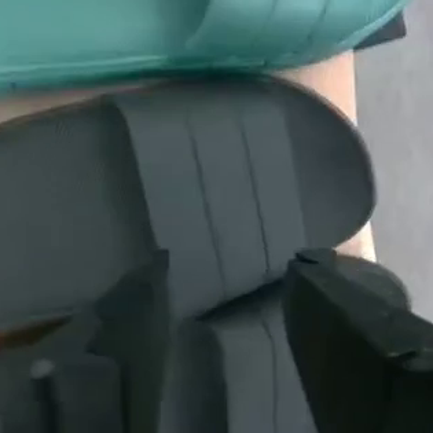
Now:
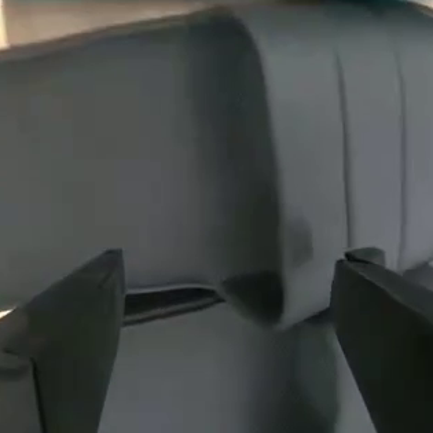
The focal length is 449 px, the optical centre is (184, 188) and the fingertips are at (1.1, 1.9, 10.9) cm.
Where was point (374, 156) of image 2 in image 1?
[229, 196]
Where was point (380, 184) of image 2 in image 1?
[237, 217]
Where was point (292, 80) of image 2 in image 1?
[156, 146]
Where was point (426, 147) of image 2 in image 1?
[271, 185]
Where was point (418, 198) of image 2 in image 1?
[272, 224]
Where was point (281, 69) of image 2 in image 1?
[147, 139]
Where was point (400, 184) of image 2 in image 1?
[255, 215]
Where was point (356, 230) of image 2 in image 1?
[225, 253]
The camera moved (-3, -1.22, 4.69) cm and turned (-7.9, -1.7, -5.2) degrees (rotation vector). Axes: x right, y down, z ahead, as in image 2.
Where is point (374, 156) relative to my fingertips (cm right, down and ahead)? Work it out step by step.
Match in image 1: (229, 196)
Lens distortion: small
Corrected for the turn = (229, 196) rotated by (7.9, 1.7, 5.2) degrees = (245, 139)
Disparity in x = 245 − 374 = -129 px
Pixels from centre = 245 − 184 = 61 px
Depth = (focal length × move right − pixels from centre × move ahead) / disparity = (449 × (-3) − 61 × 4.69) / (-129) = (-1347 − 286.09) / (-129) = -1633.09 / (-129) = 12.7 cm
Right of the camera = (x − centre x) × depth / focal length = (374 − 184) × 12.7 / 449 = 5.4 cm
Down from the camera = (y − centre y) × depth / focal length = (156 − 188) × 12.7 / 449 = -0.9 cm
From the fingertips = (right, down, depth) − fingertips = (5.4, -0.9, 12.7) − (1.1, 1.9, 10.9) = (4.3, -2.8, 1.8) cm
Is that point where the fingertips would close? no
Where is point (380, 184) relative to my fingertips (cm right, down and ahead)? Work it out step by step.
Match in image 1: (237, 217)
Lens distortion: small
Corrected for the turn = (237, 217) rotated by (7.9, 1.7, 5.2) degrees = (251, 160)
Disparity in x = 251 − 380 = -129 px
Pixels from centre = 251 − 184 = 67 px
Depth = (focal length × move right − pixels from centre × move ahead) / disparity = (449 × (-3) − 67 × 4.69) / (-129) = (-1347 − 314.23) / (-129) = -1661.23 / (-129) = 12.9 cm
Right of the camera = (x − centre x) × depth / focal length = (380 − 184) × 12.9 / 449 = 5.6 cm
Down from the camera = (y − centre y) × depth / focal length = (184 − 188) × 12.9 / 449 = -0.1 cm
From the fingertips = (right, down, depth) − fingertips = (5.6, -0.1, 12.9) − (1.1, 1.9, 10.9) = (4.5, -2.0, 2.0) cm
Is that point where the fingertips would close? no
